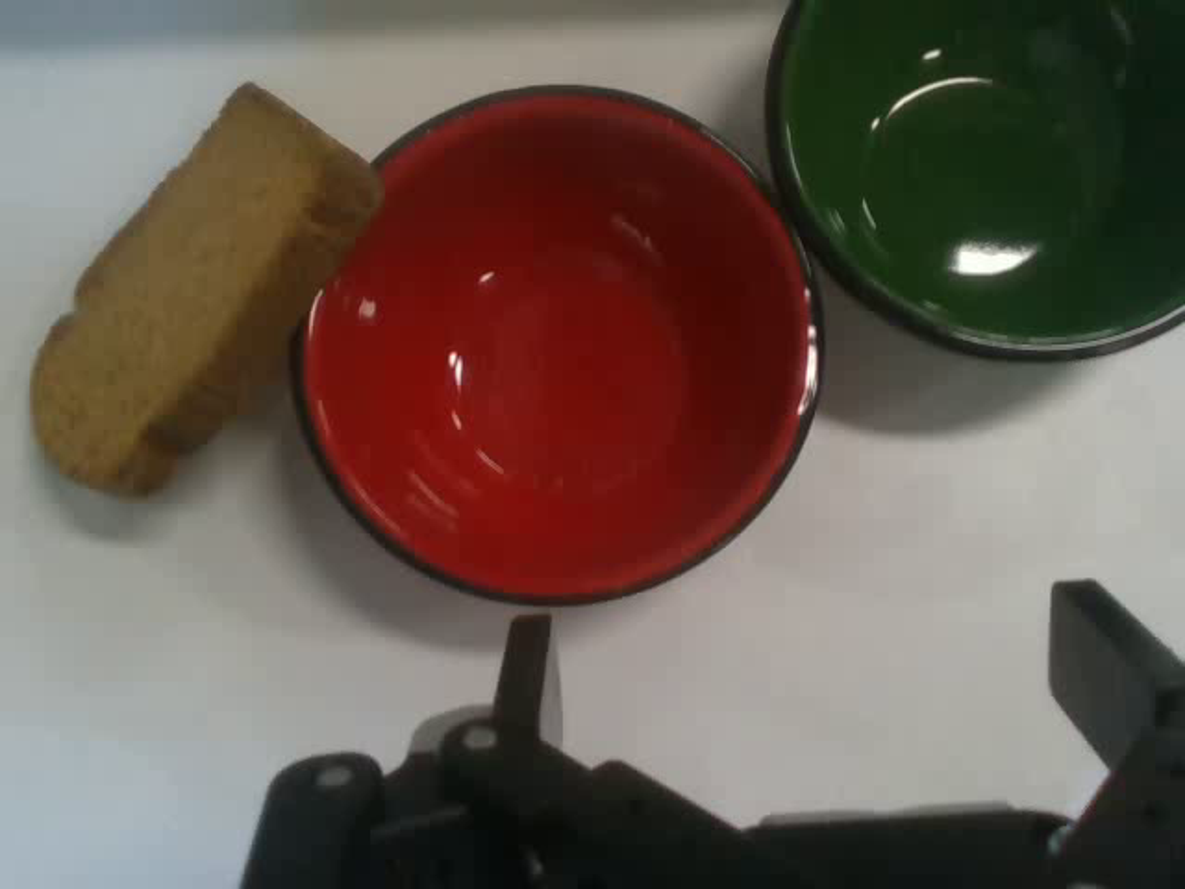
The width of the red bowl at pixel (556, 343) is 14.7 cm.
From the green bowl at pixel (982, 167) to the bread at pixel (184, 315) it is 26.5 cm.
